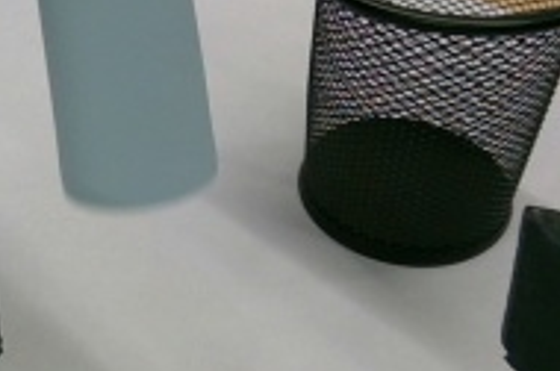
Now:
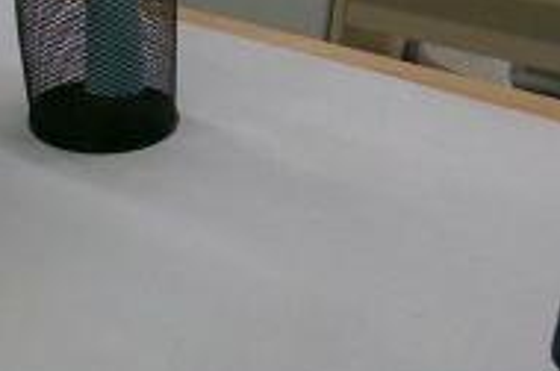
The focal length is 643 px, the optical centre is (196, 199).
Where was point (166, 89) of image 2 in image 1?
[509, 172]
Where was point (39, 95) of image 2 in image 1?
[323, 178]
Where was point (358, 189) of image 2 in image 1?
out of view
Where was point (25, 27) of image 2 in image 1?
[316, 89]
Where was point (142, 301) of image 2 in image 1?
out of view
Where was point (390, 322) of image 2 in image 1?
out of view
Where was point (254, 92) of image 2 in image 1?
out of view
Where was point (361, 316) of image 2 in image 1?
out of view
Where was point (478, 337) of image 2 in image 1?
out of view
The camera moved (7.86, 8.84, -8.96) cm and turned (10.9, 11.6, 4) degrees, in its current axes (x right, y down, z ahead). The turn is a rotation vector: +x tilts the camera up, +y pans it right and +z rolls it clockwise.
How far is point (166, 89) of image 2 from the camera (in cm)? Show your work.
In image 1: (509, 172)
Lens distortion: small
Corrected for the turn = (509, 172) rotated by (-10.9, -11.6, -4) degrees = (364, 277)
Parallax in x = 364 - 166 = 198 px
Pixels from centre = 364 - 196 = 168 px
Depth = (focal length * move right - pixels from centre * move ahead) / parallax = (643 * 7.86 - 168 * (-8.96)) / 198 = (5053.98 - (-1505.28)) / 198 = 6559.26 / 198 = 33.1 cm
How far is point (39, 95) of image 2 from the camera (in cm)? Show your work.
In image 1: (323, 178)
Lens distortion: small
Corrected for the turn = (323, 178) rotated by (-10.9, -11.6, -4) degrees = (194, 296)
Parallax in y = 296 - 95 = 201 px
Pixels from centre = 296 - 199 = 97 px
Depth = (focal length * move down - pixels from centre * move ahead) / parallax = (643 * 8.84 - 97 * (-8.96)) / 201 = (5684.12 - (-869.12)) / 201 = 6553.24 / 201 = 32.6 cm
